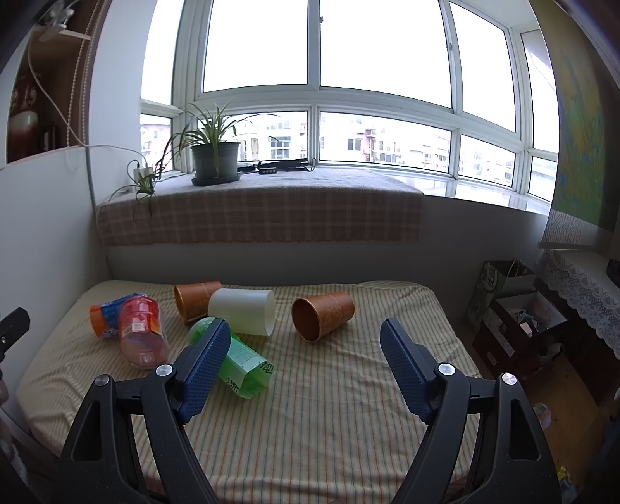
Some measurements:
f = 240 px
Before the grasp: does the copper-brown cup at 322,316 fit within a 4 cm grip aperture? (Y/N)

N

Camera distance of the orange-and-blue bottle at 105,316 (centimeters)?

29.9 cm

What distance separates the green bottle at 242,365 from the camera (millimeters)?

248 mm

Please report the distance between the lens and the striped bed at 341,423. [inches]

9.1 in

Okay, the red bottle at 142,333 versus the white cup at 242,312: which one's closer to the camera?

the red bottle

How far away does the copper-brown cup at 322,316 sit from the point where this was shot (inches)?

13.1 in

